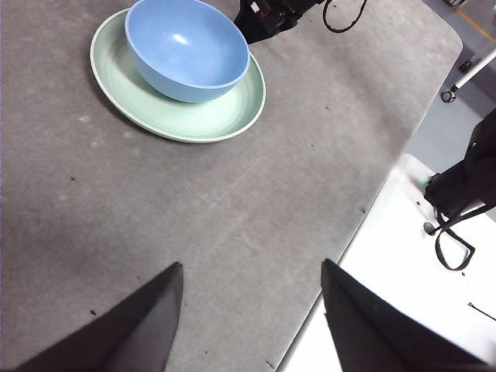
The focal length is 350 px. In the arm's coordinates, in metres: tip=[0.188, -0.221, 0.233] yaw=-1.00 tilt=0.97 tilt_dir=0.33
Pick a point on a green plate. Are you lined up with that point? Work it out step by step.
Green plate: at (219, 119)
Spot straight below the gripper: (173, 355)
Error right in the image ≈ 0.023 m
Error up in the image ≈ 0.255 m
Image right, in the arm's axes = (cos(yaw), sin(yaw)) = (cos(-1.00), sin(-1.00)) = (0.540, -0.841)
Image up, in the arm's axes = (-sin(yaw), cos(yaw)) = (0.841, 0.540)
Move = error right * image right + error up * image up = 0.023 * (0.540, -0.841) + 0.255 * (0.841, 0.540) = (0.227, 0.118) m
Target = tip + move = (0.188, -0.221) + (0.227, 0.118) = (0.415, -0.103) m
Distance to move = sqrt(0.227^2 + 0.118^2) = 0.256 m
Lined up (within 0.02 m)? 0.256 >= 0.02, so no
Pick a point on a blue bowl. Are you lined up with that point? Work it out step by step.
Blue bowl: at (190, 52)
Spot straight below the gripper: (173, 355)
Error right in the image ≈ -0.023 m, ignoring height (the point only appears right of the landing spot because of the viewpoint)
Error up in the image ≈ 0.344 m
Image right, in the arm's axes = (cos(yaw), sin(yaw)) = (cos(-1.00), sin(-1.00)) = (0.540, -0.841)
Image up, in the arm's axes = (-sin(yaw), cos(yaw)) = (0.841, 0.540)
Move = error right * image right + error up * image up = -0.023 * (0.540, -0.841) + 0.344 * (0.841, 0.540) = (0.277, 0.205) m
Target = tip + move = (0.188, -0.221) + (0.277, 0.205) = (0.465, -0.016) m
Distance to move = sqrt(0.277^2 + 0.205^2) = 0.345 m
Lined up (within 0.02 m)? 0.345 >= 0.02, so no
